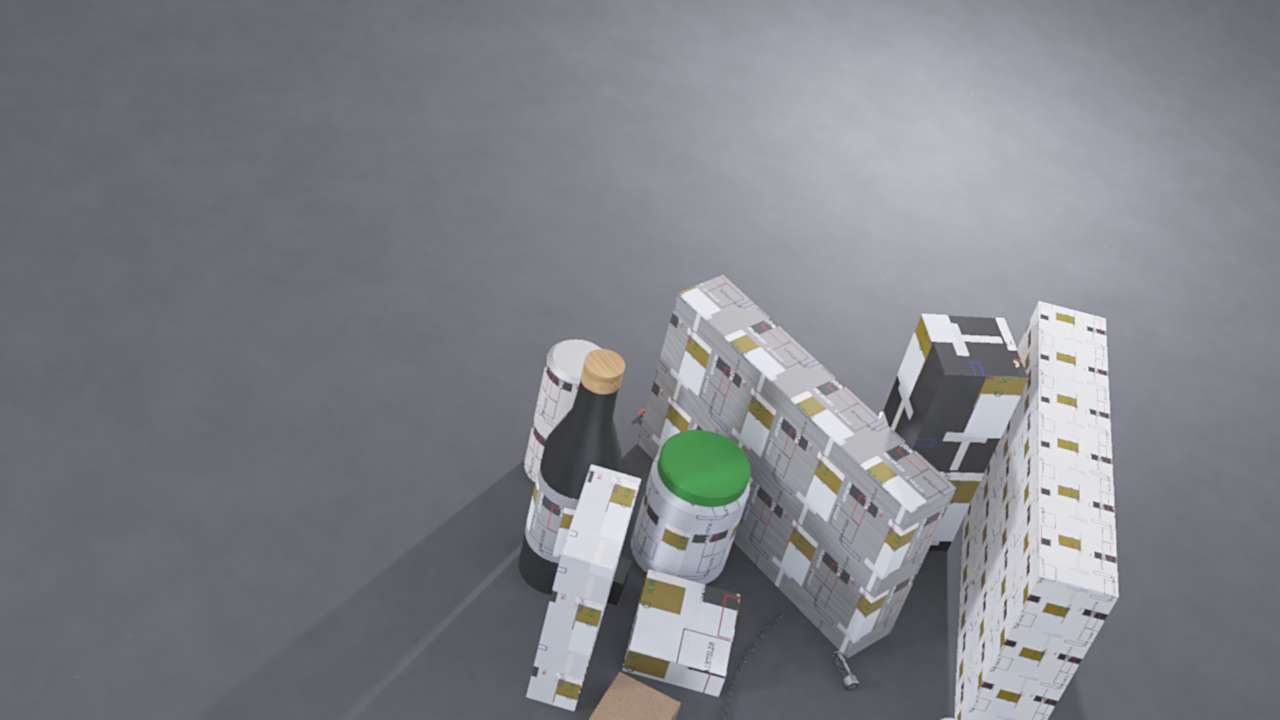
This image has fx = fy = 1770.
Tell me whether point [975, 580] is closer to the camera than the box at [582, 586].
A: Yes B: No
B: No
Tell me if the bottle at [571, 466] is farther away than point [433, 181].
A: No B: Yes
A: No
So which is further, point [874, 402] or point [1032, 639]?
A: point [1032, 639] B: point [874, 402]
B: point [874, 402]
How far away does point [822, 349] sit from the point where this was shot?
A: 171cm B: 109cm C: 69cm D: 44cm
A: 171cm
